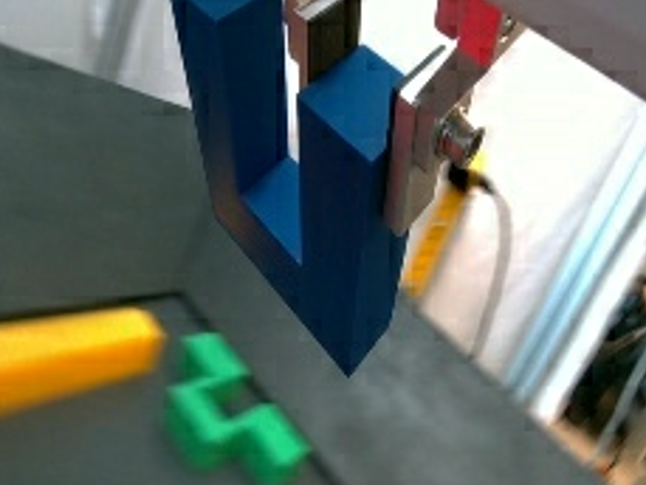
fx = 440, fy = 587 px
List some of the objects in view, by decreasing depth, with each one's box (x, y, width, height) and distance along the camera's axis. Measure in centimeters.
1. green block: [183, 333, 68, 65], 49.8 cm
2. green block: [166, 381, 77, 90], 41.0 cm

